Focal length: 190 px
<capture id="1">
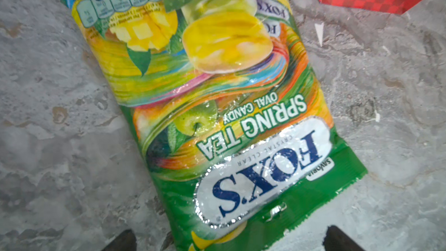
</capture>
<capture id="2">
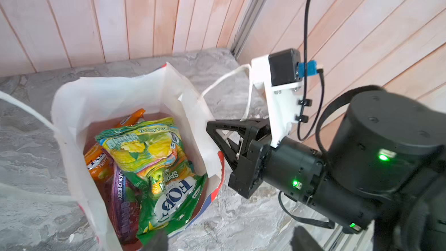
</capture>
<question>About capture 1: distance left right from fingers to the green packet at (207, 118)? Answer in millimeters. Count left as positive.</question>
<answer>+11</answer>
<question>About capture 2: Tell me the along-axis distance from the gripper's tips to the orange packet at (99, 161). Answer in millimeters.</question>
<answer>159</answer>
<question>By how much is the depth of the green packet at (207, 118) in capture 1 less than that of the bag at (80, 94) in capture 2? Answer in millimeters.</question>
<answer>133</answer>
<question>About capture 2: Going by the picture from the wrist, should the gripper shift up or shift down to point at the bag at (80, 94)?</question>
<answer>up</answer>
